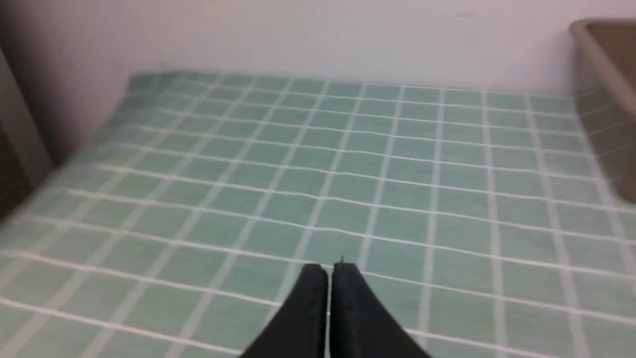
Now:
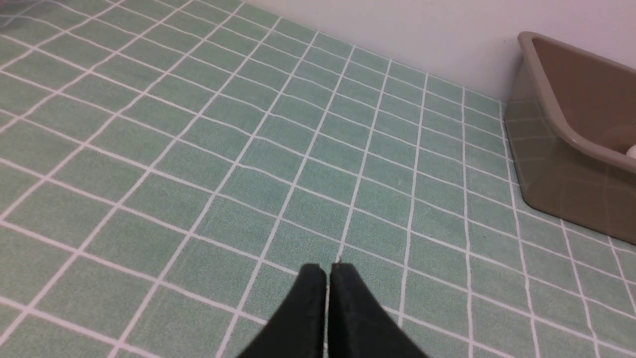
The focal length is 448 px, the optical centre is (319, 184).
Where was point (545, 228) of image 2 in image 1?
out of view
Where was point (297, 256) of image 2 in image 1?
hidden
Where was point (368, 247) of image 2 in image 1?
[455, 283]
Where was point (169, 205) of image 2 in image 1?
[257, 281]
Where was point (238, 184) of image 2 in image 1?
[315, 247]
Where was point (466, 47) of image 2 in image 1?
[516, 55]
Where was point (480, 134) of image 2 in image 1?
[555, 137]
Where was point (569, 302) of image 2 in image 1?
out of view
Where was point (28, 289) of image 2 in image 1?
out of view
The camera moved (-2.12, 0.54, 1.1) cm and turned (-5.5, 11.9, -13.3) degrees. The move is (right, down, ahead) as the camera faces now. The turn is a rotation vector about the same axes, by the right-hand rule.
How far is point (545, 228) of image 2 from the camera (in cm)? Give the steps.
In image 1: out of view, so can't triangulate
Depth by eye ≈ 39.2 cm
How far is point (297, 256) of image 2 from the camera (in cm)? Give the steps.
In image 1: hidden, so can't triangulate
Depth by eye ≈ 29.0 cm
